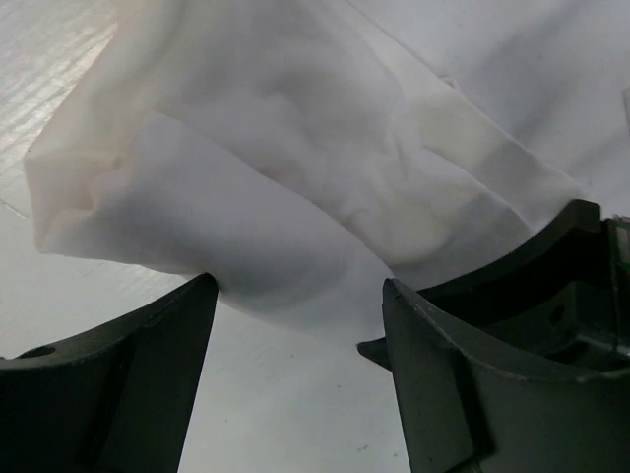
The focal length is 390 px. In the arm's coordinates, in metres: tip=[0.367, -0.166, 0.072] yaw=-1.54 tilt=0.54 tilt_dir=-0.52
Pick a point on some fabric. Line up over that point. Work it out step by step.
Fabric: at (266, 145)
Where the gripper would land: (292, 272)
Offset right in the picture: about -0.001 m
Offset up in the picture: about 0.044 m
Picture right, in the arm's axes = (cos(yaw), sin(yaw)) = (cos(-1.54), sin(-1.54)) = (0.031, -1.000)
Picture up, in the arm's axes = (-sin(yaw), cos(yaw)) = (1.000, 0.031)
Move = offset right * picture right + offset up * picture up = -0.001 * (0.031, -1.000) + 0.044 * (1.000, 0.031) = (0.044, 0.002) m
Target = tip + move = (0.367, -0.166) + (0.044, 0.002) = (0.411, -0.164) m
Length of the move = sqrt(0.044^2 + 0.002^2) = 0.044 m
Lined up before moving (within 0.02 m)? 0.044 >= 0.02, so no
